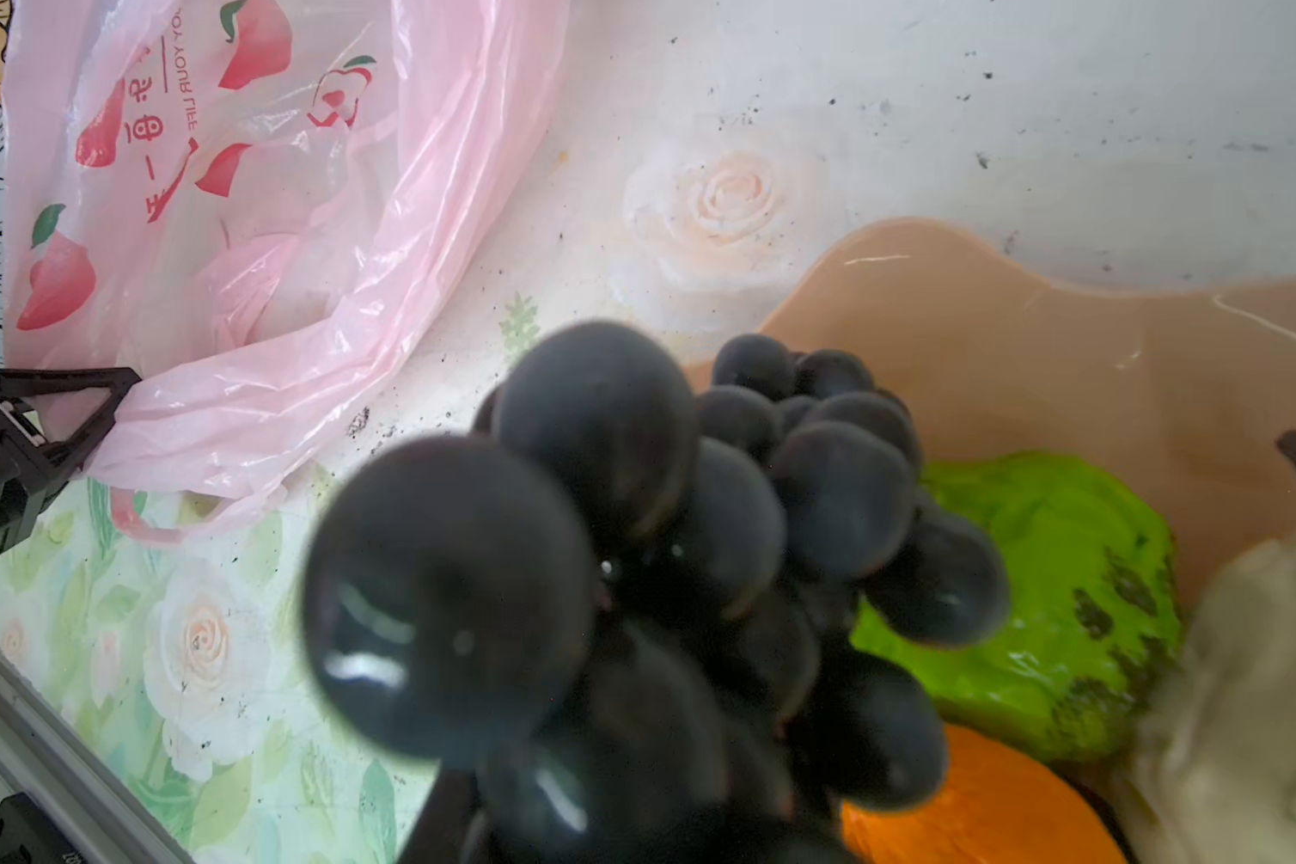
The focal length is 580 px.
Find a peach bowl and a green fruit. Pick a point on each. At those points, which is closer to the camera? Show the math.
Peach bowl: at (1164, 385), depth ≈ 14.7 cm
Green fruit: at (1049, 686), depth ≈ 12.0 cm
Comparison: 12.0 < 14.7
Closer: green fruit
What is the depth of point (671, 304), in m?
0.25
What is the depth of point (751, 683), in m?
0.07
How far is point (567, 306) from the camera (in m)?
0.27
